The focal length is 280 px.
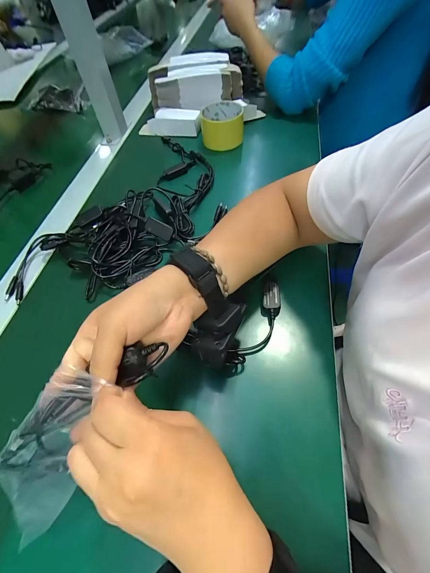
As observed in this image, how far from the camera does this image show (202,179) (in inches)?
18.26

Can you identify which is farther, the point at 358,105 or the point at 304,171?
the point at 358,105

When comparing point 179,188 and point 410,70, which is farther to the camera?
point 410,70

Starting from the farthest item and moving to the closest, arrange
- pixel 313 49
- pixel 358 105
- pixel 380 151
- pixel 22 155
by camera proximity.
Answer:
pixel 22 155
pixel 358 105
pixel 313 49
pixel 380 151

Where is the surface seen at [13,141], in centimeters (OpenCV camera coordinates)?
(-89.6, -64.7, 125.5)

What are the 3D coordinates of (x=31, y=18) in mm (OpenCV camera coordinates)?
(-940, -1376, 1445)

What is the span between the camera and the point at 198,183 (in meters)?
0.474

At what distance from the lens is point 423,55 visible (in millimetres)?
538

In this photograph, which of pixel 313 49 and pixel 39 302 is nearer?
pixel 39 302

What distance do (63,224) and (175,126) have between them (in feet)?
1.202

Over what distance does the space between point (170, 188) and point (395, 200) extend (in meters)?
0.362

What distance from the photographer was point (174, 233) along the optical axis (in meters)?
0.404

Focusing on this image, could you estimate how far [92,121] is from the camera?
2.582 ft

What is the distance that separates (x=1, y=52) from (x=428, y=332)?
1.375 metres

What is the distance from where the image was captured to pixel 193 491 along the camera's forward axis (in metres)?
0.153

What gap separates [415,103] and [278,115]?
12.23 inches

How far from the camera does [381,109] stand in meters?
0.621

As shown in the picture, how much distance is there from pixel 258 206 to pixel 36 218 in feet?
1.865

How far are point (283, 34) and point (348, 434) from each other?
963mm

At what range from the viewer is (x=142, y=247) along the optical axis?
411 millimetres

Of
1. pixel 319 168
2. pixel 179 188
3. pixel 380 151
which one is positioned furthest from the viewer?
pixel 179 188

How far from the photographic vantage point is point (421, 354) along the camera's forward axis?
189mm

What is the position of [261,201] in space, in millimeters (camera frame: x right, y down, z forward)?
(51, -94, 310)
